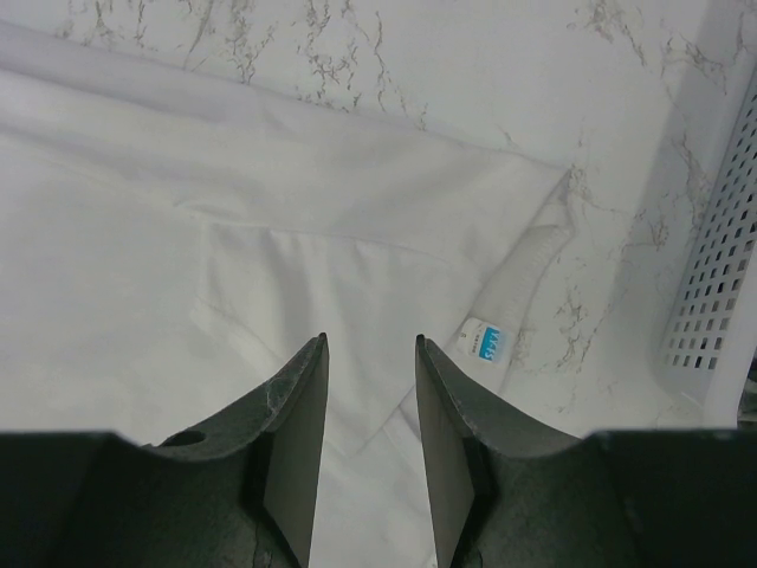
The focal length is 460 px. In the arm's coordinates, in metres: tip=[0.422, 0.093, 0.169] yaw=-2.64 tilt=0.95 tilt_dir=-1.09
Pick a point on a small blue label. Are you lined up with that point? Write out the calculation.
Small blue label: at (490, 343)
Where the gripper would land if lowered vertically: (367, 336)
Offset right in the image ≈ 0.080 m
Offset up in the image ≈ -0.006 m
Image right, in the arm's axes = (cos(yaw), sin(yaw)) = (cos(-2.64), sin(-2.64)) = (-0.877, -0.481)
Image up, in the arm's axes = (-sin(yaw), cos(yaw)) = (0.481, -0.877)
Move = offset right * image right + offset up * image up = 0.080 * (-0.877, -0.481) + (-0.006) * (0.481, -0.877) = (-0.073, -0.033) m
Goal = tip + move = (0.422, 0.093) + (-0.073, -0.033) = (0.349, 0.060) m
Distance to move = sqrt((-0.073)^2 + (-0.033)^2) = 0.080 m
Lined up (within 0.02 m)? 0.080 >= 0.02, so no
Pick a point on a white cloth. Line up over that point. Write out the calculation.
White cloth: at (195, 224)
Where the gripper would land if lowered vertically: (367, 336)
Offset right in the image ≈ -0.112 m
Offset up in the image ≈ 0.074 m
Image right, in the arm's axes = (cos(yaw), sin(yaw)) = (cos(-2.64), sin(-2.64)) = (-0.877, -0.481)
Image up, in the arm's axes = (-sin(yaw), cos(yaw)) = (0.481, -0.877)
Move = offset right * image right + offset up * image up = -0.112 * (-0.877, -0.481) + 0.074 * (0.481, -0.877) = (0.134, -0.011) m
Goal = tip + move = (0.422, 0.093) + (0.134, -0.011) = (0.556, 0.082) m
Distance to move = sqrt(0.134^2 + (-0.011)^2) = 0.134 m
Lined up to begin with (within 0.02 m)? 0.134 >= 0.02, so no
